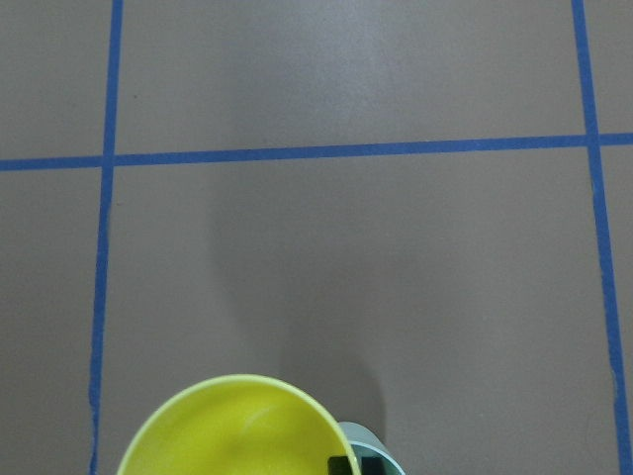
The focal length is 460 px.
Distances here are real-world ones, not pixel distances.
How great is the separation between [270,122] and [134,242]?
0.500 ft

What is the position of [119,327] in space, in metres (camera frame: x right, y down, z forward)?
(-0.161, 0.074, 0.371)

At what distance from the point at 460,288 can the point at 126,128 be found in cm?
31.1

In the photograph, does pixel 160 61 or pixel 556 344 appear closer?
pixel 556 344

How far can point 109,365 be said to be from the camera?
0.367m

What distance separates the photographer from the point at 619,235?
362 millimetres

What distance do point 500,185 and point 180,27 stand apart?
0.308 m

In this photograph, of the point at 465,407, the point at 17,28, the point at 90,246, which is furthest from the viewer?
the point at 17,28

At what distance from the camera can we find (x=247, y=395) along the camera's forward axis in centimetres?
19.0

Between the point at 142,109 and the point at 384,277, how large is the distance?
0.823 ft

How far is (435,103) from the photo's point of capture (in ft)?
1.257

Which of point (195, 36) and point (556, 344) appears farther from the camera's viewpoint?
point (195, 36)

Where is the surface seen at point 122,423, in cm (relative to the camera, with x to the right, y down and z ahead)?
(-15.4, 14.8, 36.0)

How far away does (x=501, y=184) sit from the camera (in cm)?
37.2

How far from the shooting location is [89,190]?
387mm

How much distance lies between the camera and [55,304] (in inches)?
14.79

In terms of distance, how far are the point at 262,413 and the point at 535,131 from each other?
0.315 meters

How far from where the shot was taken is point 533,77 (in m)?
0.382

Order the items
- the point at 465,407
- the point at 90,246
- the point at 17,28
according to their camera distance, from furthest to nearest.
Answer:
the point at 17,28 > the point at 90,246 > the point at 465,407

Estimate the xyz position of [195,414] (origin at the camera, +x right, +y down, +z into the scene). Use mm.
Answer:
(-49, 72, 184)

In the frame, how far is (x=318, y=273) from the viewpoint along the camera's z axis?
36.9 centimetres

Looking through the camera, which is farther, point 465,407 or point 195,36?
point 195,36

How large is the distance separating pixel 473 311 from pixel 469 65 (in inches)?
8.08
